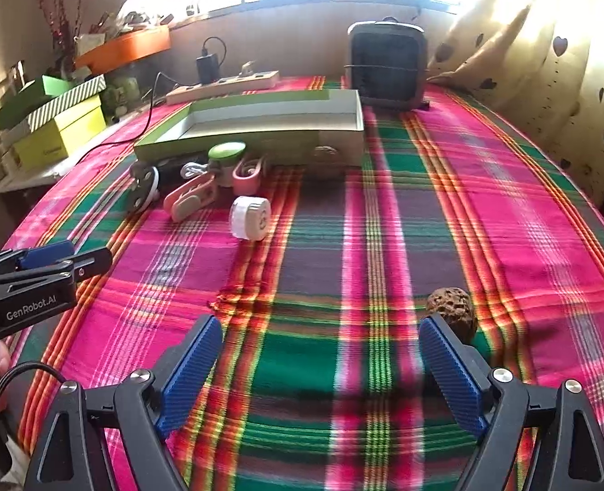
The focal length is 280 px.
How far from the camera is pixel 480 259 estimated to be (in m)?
0.15

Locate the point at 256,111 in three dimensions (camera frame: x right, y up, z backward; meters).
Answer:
(-0.065, 0.183, -0.350)

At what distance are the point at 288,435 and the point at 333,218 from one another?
0.14 meters

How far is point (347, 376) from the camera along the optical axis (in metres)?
0.11

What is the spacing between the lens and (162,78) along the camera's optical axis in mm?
631

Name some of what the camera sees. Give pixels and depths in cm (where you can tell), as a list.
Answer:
- cloth [228, 301]: 14.9 cm
- white round cap [251, 218]: 16.5 cm
- dark heater [387, 64]: 31.0 cm
- curtain [570, 72]

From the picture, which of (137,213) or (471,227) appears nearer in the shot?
(471,227)

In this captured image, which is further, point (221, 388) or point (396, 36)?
point (396, 36)

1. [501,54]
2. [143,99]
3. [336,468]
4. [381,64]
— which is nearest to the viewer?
[336,468]

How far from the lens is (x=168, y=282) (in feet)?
0.53

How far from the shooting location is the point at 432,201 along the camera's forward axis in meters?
0.20

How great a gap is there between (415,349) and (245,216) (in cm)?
11.9

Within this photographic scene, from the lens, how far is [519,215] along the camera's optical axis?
17.9 centimetres

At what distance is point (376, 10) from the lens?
468 mm

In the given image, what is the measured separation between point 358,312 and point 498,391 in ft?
0.28

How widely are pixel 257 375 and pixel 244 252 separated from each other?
0.08 m

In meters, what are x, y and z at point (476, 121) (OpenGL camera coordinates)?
(0.264, 0.190, -0.337)

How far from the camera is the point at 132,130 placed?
41.7 centimetres
